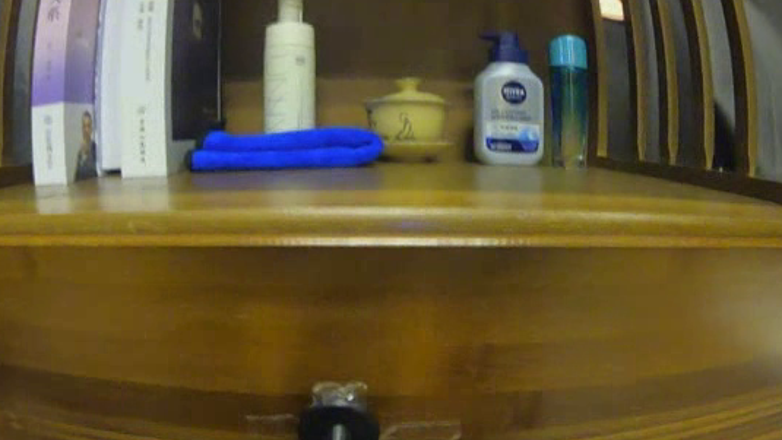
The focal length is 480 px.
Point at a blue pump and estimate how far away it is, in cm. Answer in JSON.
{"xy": [507, 105], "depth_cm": 37.4}
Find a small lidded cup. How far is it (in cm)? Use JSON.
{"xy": [408, 117], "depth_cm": 37.7}
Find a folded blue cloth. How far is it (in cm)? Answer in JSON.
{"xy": [284, 151], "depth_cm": 31.6}
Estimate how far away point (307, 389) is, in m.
0.151
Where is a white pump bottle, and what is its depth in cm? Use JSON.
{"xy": [290, 57], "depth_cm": 35.2}
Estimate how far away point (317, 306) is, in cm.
14.1
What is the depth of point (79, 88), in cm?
28.1
